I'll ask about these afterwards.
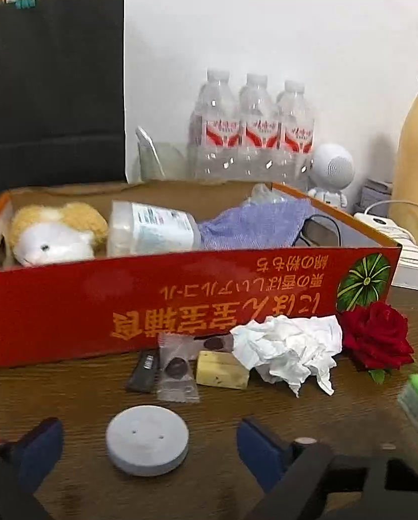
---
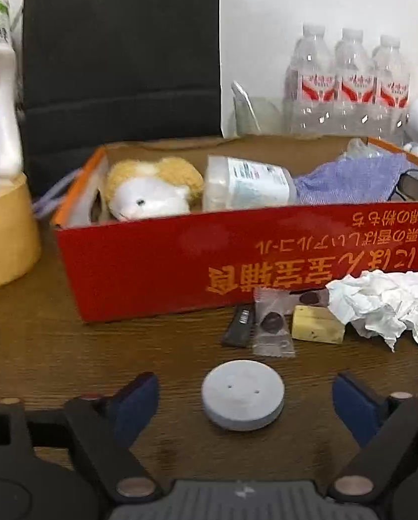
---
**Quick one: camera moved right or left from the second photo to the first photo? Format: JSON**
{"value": "right"}

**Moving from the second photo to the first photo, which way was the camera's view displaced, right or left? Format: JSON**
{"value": "right"}

